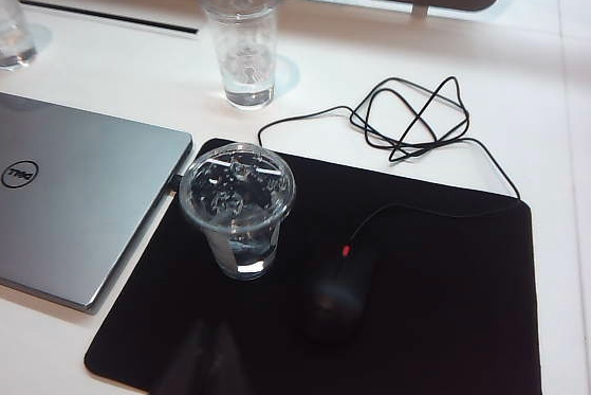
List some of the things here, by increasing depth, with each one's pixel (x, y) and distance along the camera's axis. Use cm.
1. clear plastic cup: [239, 195], 38.5 cm
2. black computer mouse: [334, 300], 40.7 cm

